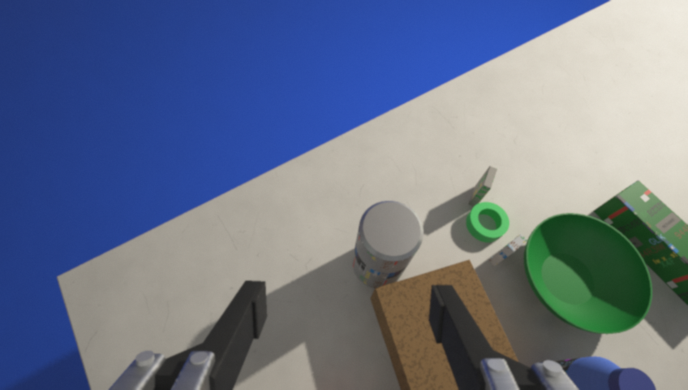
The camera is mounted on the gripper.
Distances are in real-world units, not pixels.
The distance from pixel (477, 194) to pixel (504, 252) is 0.09 metres.
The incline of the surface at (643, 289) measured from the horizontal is 75°.
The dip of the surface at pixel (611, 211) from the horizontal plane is 90°.
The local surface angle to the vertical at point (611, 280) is 56°.
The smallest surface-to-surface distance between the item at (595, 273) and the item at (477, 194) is 0.07 metres.
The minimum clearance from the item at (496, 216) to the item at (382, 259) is 0.10 metres.
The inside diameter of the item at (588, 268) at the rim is 0.14 metres.
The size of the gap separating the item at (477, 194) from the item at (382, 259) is 0.13 metres.
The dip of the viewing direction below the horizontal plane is 62°.
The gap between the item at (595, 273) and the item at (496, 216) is 0.03 metres.
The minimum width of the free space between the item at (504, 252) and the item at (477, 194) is 0.07 metres.
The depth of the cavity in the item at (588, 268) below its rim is 0.04 metres.
